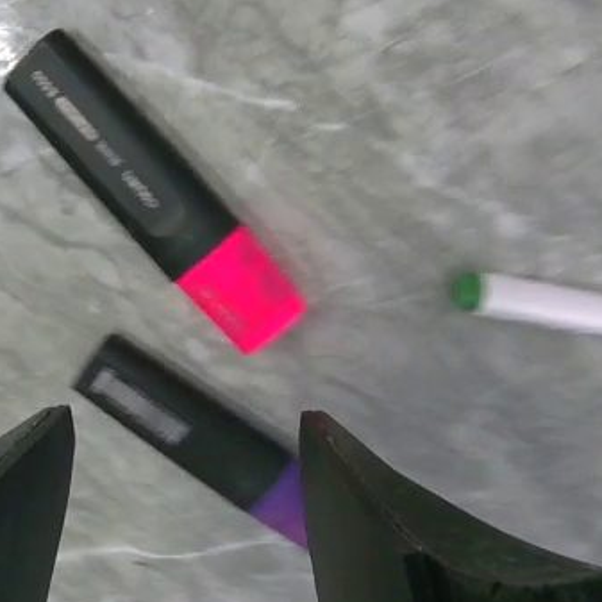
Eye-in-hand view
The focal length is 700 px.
Query: If the arm slides the pink-tipped black marker at pixel (131, 167) to the left in the image, does that move it away from or toward the green cap at pixel (468, 283)?
(a) away from
(b) toward
Result: a
Query: If this photo were flipped upside down, would the green cap at pixel (468, 283) appear above the lilac marker at pixel (222, 449)?
(a) no
(b) yes
Result: a
Query: If a perception system reported the green cap at pixel (468, 283)'s side relative to the gripper in the camera view without error, which side would it report, right or left?
(a) left
(b) right
Result: b
Query: If the photo were flipped vertically, which side would the pink-tipped black marker at pixel (131, 167) be on, right or left?
(a) right
(b) left
Result: b
